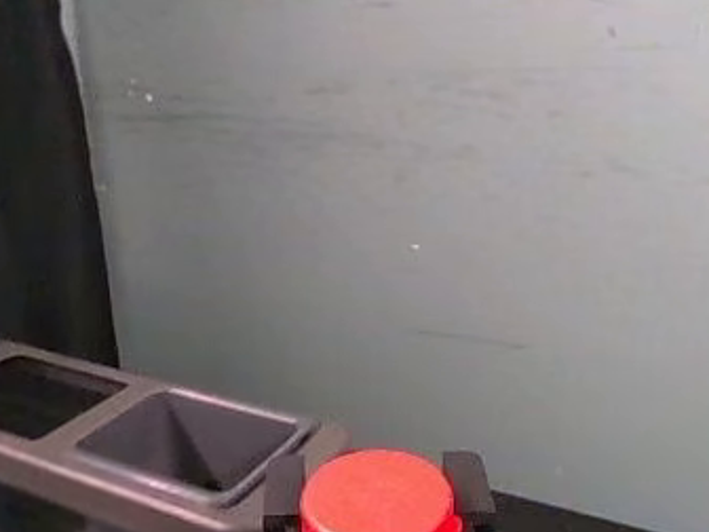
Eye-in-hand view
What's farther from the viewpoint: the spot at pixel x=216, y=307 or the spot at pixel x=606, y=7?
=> the spot at pixel x=216, y=307
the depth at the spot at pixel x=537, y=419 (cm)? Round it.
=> 83 cm
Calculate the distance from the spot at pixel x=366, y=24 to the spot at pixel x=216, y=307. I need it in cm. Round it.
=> 38 cm
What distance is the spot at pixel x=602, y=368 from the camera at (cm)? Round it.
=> 78 cm
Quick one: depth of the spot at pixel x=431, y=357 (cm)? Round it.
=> 86 cm
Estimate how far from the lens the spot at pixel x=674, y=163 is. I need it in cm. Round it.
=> 69 cm
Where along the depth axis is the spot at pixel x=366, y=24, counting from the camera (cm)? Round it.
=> 77 cm
